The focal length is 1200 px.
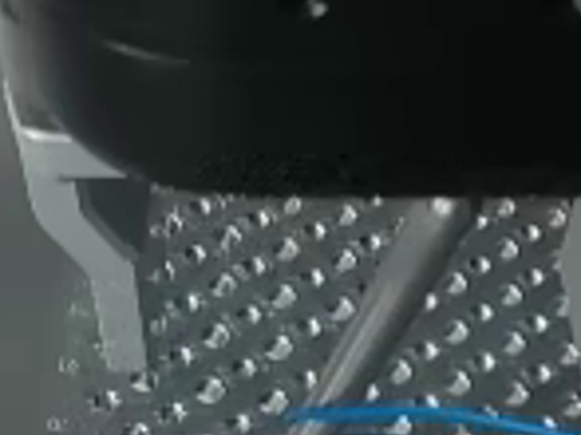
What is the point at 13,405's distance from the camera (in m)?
0.342

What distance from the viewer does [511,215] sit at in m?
0.438

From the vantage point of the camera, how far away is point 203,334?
373 mm

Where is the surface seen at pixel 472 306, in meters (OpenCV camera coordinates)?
(0.062, 0.030, 0.408)

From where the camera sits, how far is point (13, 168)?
1.295ft

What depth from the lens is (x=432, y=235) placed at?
0.735ft

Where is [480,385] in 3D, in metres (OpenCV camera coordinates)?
(0.062, 0.055, 0.389)

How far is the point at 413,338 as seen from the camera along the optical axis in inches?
15.51

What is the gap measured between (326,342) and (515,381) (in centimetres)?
6.6

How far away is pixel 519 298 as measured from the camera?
418 mm

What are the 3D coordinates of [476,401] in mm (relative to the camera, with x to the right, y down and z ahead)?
(60, 59, 385)

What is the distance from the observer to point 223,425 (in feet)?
1.165

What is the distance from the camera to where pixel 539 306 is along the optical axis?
416 mm
